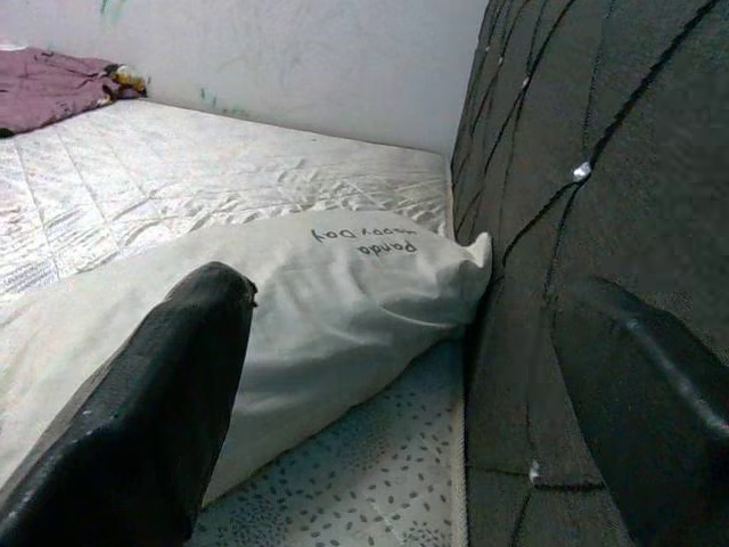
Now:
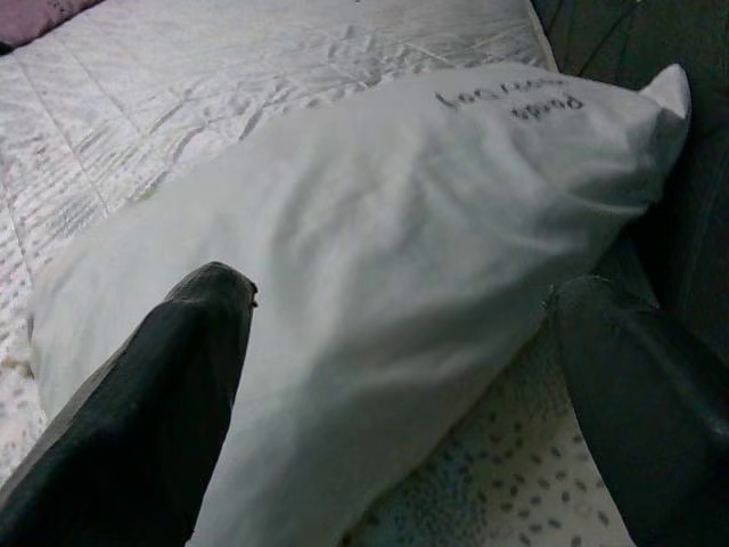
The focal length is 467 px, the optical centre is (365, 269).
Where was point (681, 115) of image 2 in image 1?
[480, 266]
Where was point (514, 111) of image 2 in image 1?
[361, 248]
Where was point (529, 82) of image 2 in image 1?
[386, 229]
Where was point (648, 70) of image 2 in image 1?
[480, 231]
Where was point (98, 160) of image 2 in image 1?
[62, 235]
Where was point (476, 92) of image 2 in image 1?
[341, 232]
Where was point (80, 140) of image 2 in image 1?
[51, 217]
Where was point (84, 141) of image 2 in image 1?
[55, 219]
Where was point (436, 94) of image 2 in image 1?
[312, 229]
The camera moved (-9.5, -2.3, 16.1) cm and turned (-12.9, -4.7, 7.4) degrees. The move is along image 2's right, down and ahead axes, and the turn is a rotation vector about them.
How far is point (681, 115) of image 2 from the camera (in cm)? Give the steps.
Match in image 1: (480, 266)
Lens distortion: small
Corrected for the turn = (480, 266) rotated by (12.9, 4.7, -7.4) degrees = (517, 139)
Disparity in x = 517 − 681 = -164 px
Pixels from centre = 517 − 365 = 152 px
Depth = (focal length × move right − pixels from centre × move ahead) / disparity = (467 × (-9.5) − 152 × 16.1) / (-164) = (-4436.5 − 2447.2) / (-164) = -6883.7 / (-164) = 42.0 cm
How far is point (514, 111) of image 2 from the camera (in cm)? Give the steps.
Match in image 1: (361, 248)
Lens distortion: small
Corrected for the turn = (361, 248) rotated by (12.9, 4.7, -7.4) degrees = (390, 138)
Disparity in x = 390 − 514 = -124 px
Pixels from centre = 390 − 365 = 25 px
Depth = (focal length × move right − pixels from centre × move ahead) / disparity = (467 × (-9.5) − 25 × 16.1) / (-124) = (-4436.5 − 402.5) / (-124) = -4839 / (-124) = 39.0 cm
